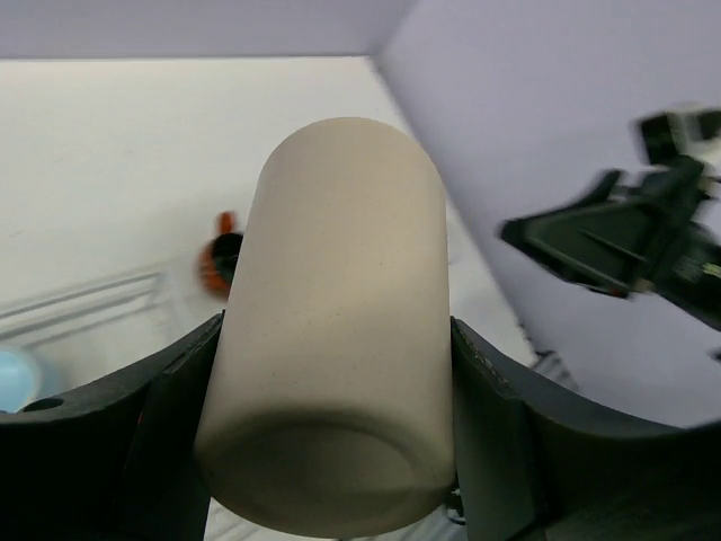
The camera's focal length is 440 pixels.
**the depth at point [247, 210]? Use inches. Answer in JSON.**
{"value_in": 24.8}

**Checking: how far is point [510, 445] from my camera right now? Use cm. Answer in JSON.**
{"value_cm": 7.7}

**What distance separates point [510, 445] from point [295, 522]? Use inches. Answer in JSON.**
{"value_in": 2.6}

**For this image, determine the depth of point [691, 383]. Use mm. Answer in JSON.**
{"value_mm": 697}

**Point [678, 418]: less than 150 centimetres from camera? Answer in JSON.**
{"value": true}

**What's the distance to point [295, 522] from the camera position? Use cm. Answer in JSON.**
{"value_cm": 11.3}

